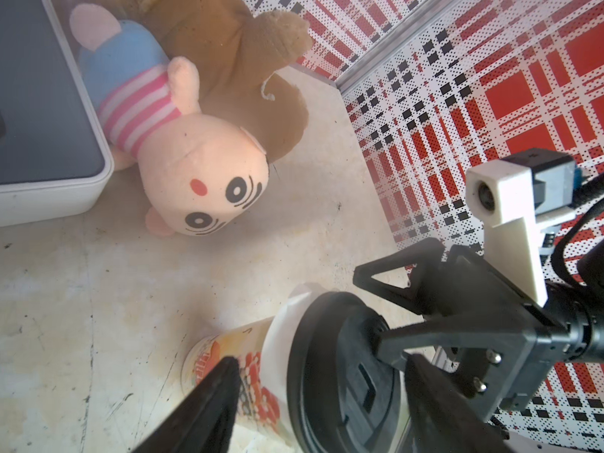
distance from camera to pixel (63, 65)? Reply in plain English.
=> In camera coordinates, pixel (63, 65) has a depth of 20.5 centimetres.
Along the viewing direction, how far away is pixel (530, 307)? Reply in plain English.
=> Pixel (530, 307) appears at a camera distance of 14.2 centimetres.
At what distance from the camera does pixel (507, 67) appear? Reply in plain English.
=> The z-distance from the camera to pixel (507, 67) is 52.5 centimetres.
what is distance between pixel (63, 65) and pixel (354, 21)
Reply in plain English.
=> The 3D distance between pixel (63, 65) and pixel (354, 21) comes to 58.9 centimetres.
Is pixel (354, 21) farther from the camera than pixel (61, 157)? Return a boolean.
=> true
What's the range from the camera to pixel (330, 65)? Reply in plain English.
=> Relative to the camera, pixel (330, 65) sits at a depth of 69.1 centimetres.
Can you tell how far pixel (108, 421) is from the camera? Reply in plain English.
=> The depth of pixel (108, 421) is 20.5 centimetres.
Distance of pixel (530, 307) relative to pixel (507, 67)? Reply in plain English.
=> The distance from pixel (507, 67) to pixel (530, 307) is 62.5 centimetres.
